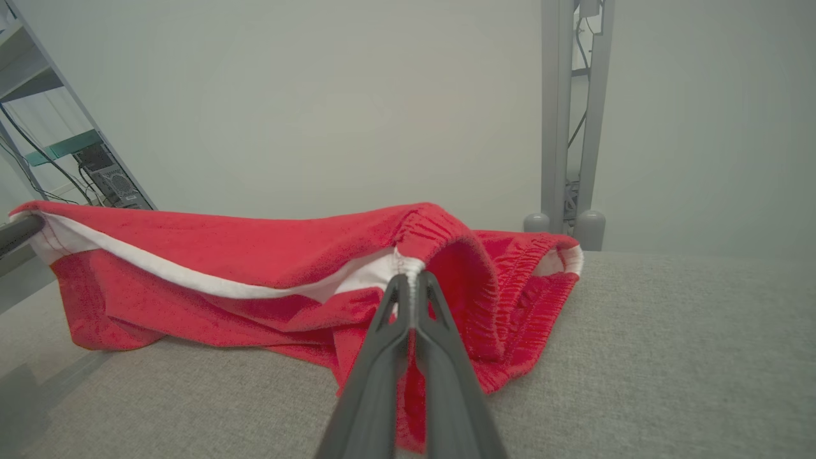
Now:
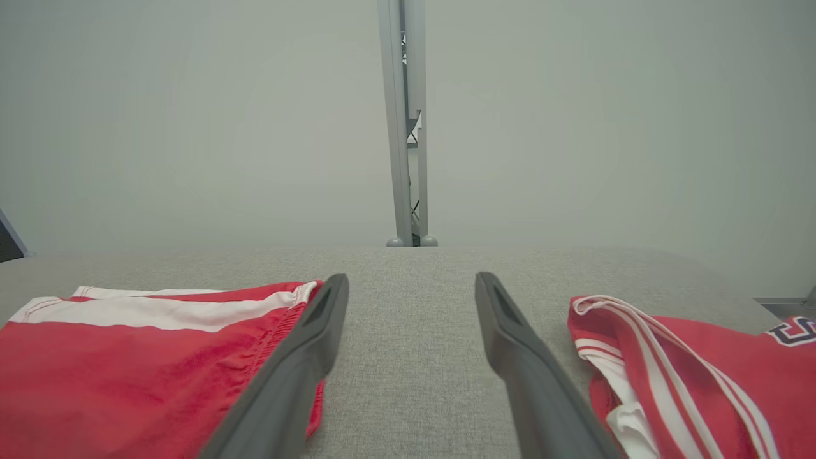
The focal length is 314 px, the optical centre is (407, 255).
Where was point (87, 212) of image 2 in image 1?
[235, 192]
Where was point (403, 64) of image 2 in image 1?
out of view
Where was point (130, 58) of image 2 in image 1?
[242, 15]
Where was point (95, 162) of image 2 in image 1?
[232, 141]
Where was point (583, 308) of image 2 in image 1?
out of view
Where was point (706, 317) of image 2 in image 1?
out of view
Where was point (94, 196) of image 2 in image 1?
[237, 176]
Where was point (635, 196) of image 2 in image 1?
out of view
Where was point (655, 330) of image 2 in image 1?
out of view
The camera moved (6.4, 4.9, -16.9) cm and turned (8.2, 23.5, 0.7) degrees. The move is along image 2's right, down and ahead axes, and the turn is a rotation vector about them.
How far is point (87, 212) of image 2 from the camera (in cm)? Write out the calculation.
In image 1: (235, 192)
Lens distortion: too large to triangulate
Depth ≈ 71.3 cm
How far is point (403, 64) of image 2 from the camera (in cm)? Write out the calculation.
In image 1: out of view, so can't triangulate
Depth ≈ 56.9 cm
